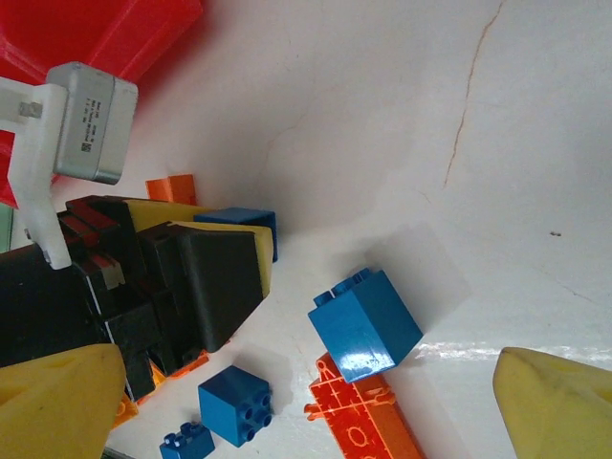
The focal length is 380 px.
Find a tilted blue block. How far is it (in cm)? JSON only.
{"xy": [365, 323], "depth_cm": 16.4}
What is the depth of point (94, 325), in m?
0.151
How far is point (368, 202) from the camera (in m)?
0.188
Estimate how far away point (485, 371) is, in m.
0.168
